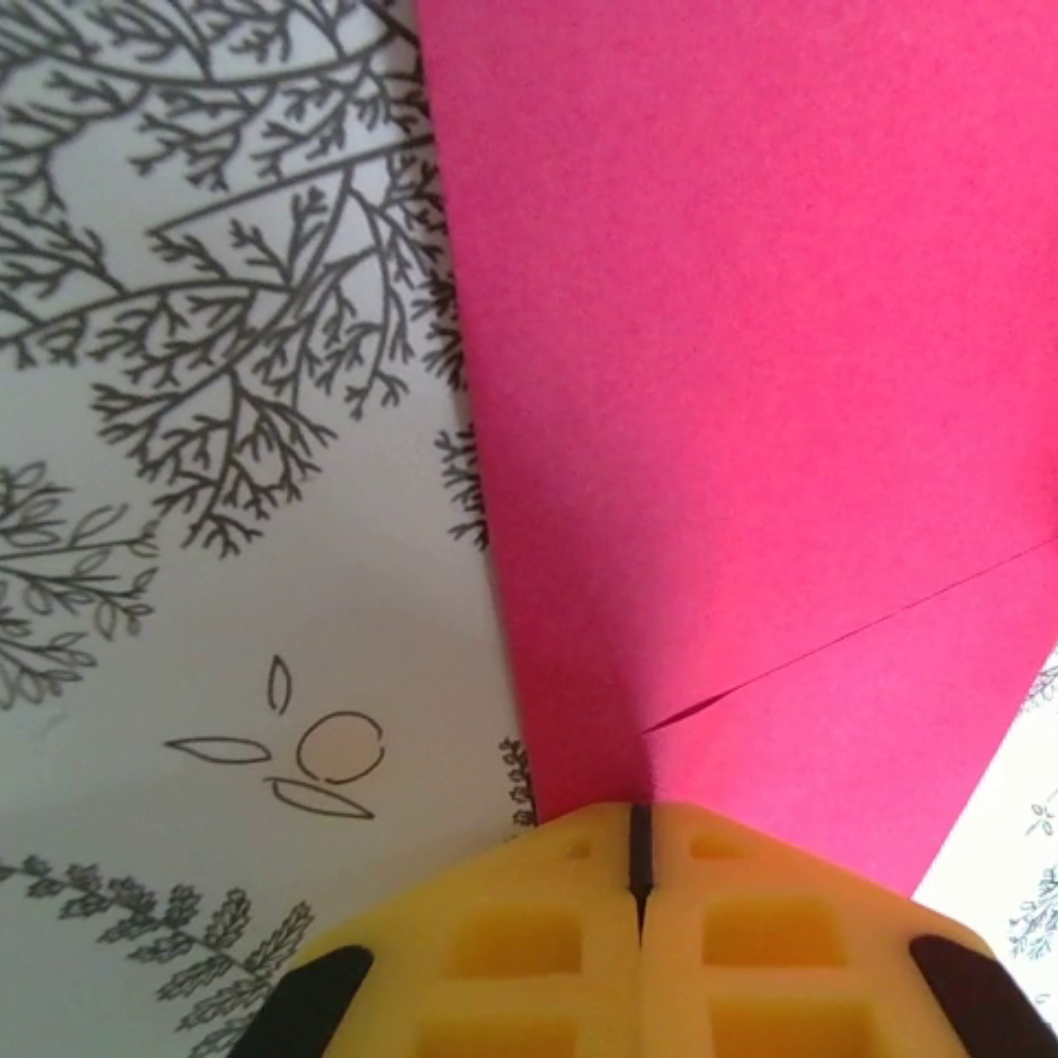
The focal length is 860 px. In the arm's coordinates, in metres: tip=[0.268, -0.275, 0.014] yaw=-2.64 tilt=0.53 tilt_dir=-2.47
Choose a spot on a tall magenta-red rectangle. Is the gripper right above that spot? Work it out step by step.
Tall magenta-red rectangle: pixel (818, 270)
Spot straight below the gripper: (632, 836)
Offset right in the picture ≈ 0.020 m
Offset up in the picture ≈ 0.060 m
Picture right, in the arm's axes = (cos(yaw), sin(yaw)) = (cos(-2.64), sin(-2.64)) = (-0.877, -0.481)
Picture up, in the arm's axes = (-sin(yaw), cos(yaw)) = (0.481, -0.877)
Move = offset right × picture right + offset up × picture up = 0.020 × (-0.877, -0.481) + 0.060 × (0.481, -0.877) = (0.011, -0.062) m
New position = tip + move = (0.268, -0.275) + (0.011, -0.062) = (0.279, -0.337) m
Distance to move = √(0.011² + (-0.062)²) = 0.063 m
Lined up (within 0.02 m)? 0.063 ≥ 0.02, so no
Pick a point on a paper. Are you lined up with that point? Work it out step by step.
Paper: pixel (210, 706)
Spot straight below the gripper: (632, 836)
Offset right in the picture ≈ -0.037 m
Offset up in the picture ≈ 0.030 m
Picture right, in the arm's axes = (cos(yaw), sin(yaw)) = (cos(-2.64), sin(-2.64)) = (-0.877, -0.481)
Picture up, in the arm's axes = (-sin(yaw), cos(yaw)) = (0.481, -0.877)
Move = offset right × picture right + offset up × picture up = -0.037 × (-0.877, -0.481) + 0.030 × (0.481, -0.877) = (0.047, -0.009) m
New position = tip + move = (0.268, -0.275) + (0.047, -0.009) = (0.315, -0.284) m
Distance to move = √(0.047² + (-0.009)²) = 0.048 m
Lined up (within 0.02 m)? 0.048 ≥ 0.02, so no
